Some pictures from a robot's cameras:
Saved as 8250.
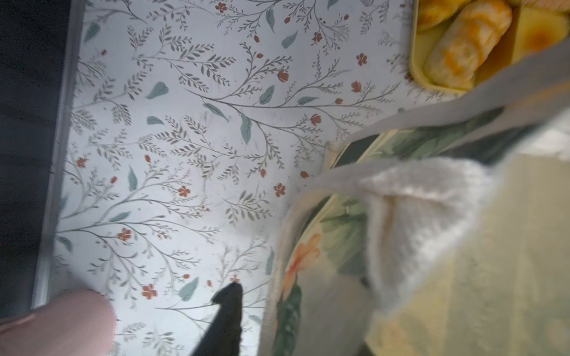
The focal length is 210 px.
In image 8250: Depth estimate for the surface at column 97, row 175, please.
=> 10.9 inches
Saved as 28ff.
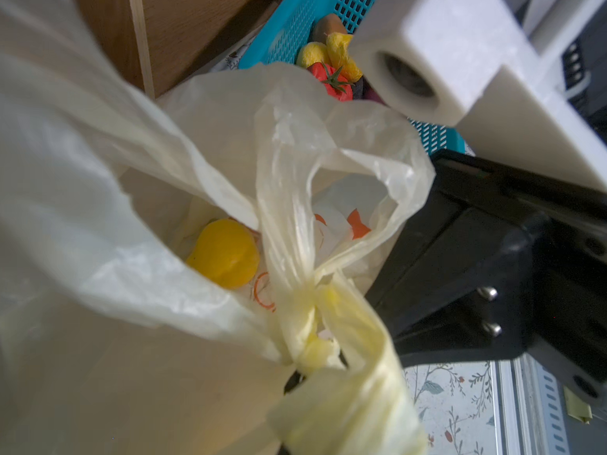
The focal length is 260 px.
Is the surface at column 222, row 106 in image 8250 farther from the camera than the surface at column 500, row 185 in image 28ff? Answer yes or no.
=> Yes
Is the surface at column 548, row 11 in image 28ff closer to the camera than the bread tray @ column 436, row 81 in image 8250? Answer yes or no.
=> Yes
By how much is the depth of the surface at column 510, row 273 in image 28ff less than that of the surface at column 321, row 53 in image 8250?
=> 8.8 inches
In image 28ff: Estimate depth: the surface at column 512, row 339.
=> 4.0 inches
